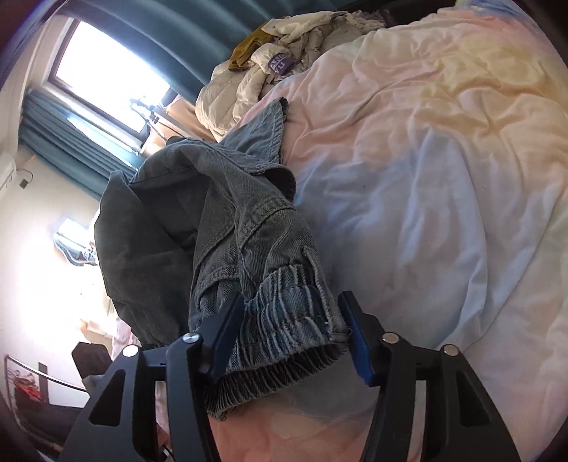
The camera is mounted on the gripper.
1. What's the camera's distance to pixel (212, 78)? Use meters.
Looks like 0.946 meters.
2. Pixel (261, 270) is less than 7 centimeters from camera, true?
nope
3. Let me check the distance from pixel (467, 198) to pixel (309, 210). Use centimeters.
Somewhere around 14.6 centimeters.
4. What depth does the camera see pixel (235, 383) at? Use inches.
It's roughly 4.2 inches from the lens.
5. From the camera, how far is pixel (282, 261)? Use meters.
About 0.112 meters.
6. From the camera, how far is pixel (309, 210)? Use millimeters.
I'd say 211 millimeters.
